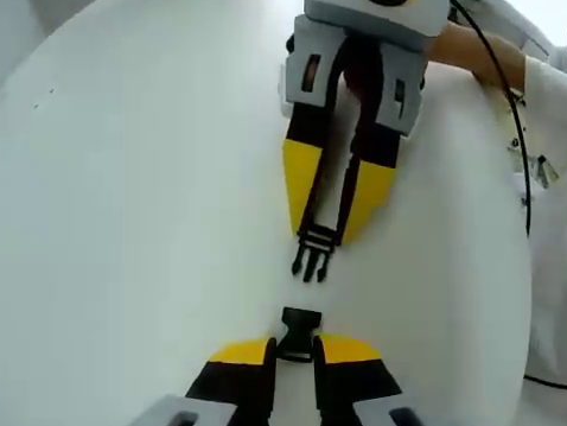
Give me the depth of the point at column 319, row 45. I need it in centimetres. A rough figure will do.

12 cm

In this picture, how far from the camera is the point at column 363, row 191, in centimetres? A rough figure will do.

13 cm

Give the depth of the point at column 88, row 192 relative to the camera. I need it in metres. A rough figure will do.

0.16 m

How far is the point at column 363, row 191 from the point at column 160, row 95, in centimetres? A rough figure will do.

20 cm

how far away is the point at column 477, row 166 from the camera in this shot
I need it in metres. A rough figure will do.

0.18 m

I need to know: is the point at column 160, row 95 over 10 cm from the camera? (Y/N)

Y

